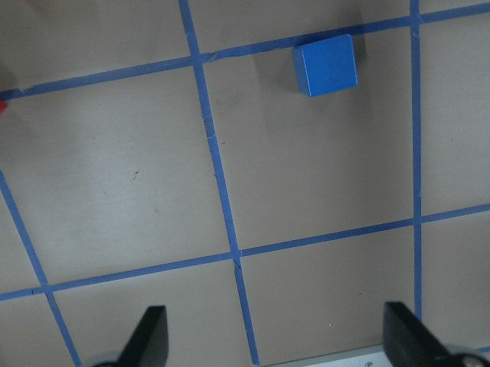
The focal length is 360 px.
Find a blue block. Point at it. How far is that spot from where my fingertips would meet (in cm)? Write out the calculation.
Where the fingertips would meet: pixel (272, 311), depth ≈ 16.0 cm
Blue block: pixel (324, 63), depth ≈ 34.3 cm
Ahead = object depth - fingertip depth = 34.3 - 16.0 = 18.3 cm
Right of the fingertips ≈ 6.3 cm
Down from the fingertips ≈ -17.4 cm
Distance = √(ahead² + right² + down²) = √(18.3² + 6.3² + (-17.4)²) = 26.0 cm
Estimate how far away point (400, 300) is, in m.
0.50
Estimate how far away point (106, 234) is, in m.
0.44
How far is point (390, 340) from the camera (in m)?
0.14
